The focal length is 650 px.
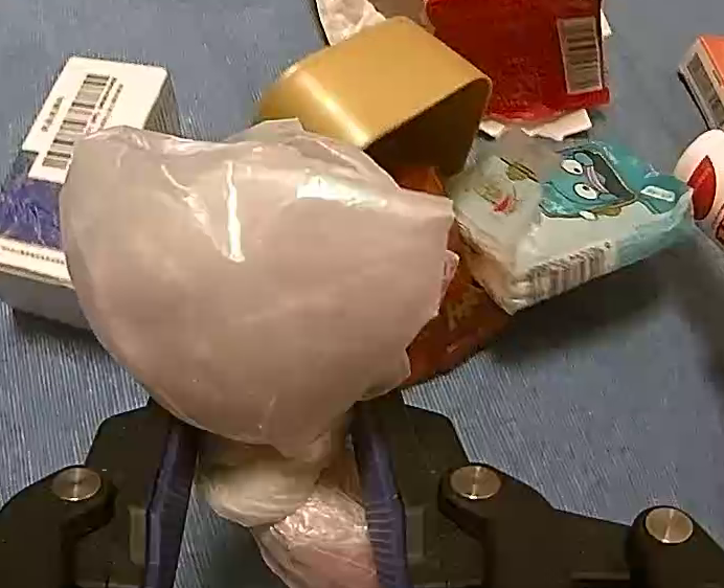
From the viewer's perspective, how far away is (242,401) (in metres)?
0.082

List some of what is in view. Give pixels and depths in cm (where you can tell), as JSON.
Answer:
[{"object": "crumpled clear plastic bag", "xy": [248, 272]}, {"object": "blue wet-wipe pack", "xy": [567, 220], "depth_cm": 18.3}, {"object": "gold box", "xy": [379, 105], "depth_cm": 15.4}]

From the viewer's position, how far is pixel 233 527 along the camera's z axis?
6.41 inches

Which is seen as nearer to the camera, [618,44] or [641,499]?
[641,499]

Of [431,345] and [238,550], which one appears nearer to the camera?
[238,550]

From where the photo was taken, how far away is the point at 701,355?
20.8cm

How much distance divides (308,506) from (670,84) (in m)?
0.262

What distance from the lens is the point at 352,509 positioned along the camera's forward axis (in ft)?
0.343

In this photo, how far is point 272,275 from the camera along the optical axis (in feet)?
0.237

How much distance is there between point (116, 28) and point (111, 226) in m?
0.203

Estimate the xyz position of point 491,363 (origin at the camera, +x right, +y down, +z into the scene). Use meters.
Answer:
(0.040, 0.022, 0.195)

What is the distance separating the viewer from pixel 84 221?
7.3 cm

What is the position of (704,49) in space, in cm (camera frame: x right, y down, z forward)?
(16.3, -10.4, 25.2)

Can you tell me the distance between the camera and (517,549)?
2.81 inches

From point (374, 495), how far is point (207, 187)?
50 millimetres

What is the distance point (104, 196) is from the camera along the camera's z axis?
0.071 metres
